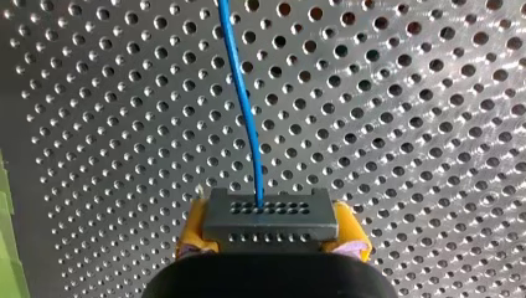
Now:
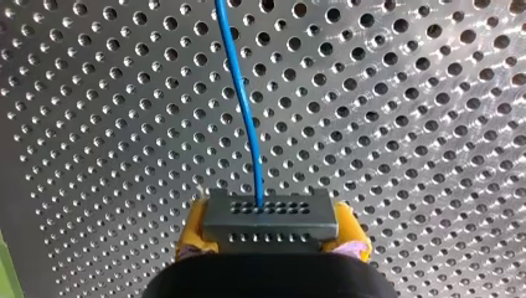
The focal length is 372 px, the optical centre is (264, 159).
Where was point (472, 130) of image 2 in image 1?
[475, 157]
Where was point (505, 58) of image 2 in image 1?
[504, 90]
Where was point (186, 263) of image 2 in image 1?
on the gripper
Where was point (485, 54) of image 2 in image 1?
[485, 86]
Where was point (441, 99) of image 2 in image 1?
[444, 127]
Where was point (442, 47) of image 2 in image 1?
[444, 80]
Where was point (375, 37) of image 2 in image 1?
[380, 70]
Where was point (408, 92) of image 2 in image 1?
[413, 120]
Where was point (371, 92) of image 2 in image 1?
[377, 120]
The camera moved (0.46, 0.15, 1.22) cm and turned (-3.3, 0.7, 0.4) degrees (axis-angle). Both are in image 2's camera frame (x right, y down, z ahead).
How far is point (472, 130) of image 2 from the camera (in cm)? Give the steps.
Same point in image 1: (475, 157)
Lens distortion: small
Corrected for the turn = (475, 157) rotated by (3.3, -0.7, -0.4) degrees = (469, 134)
Disparity in y = 134 - 130 = 4 px, too small to triangulate
Estimated depth ≈ 25.4 cm
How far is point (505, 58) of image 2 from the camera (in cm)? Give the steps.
Same point in image 1: (504, 90)
Lens distortion: small
Corrected for the turn = (504, 90) rotated by (3.3, -0.7, -0.4) degrees = (500, 67)
Disparity in y = 67 - 58 = 9 px, too small to triangulate
Estimated depth ≈ 22.6 cm
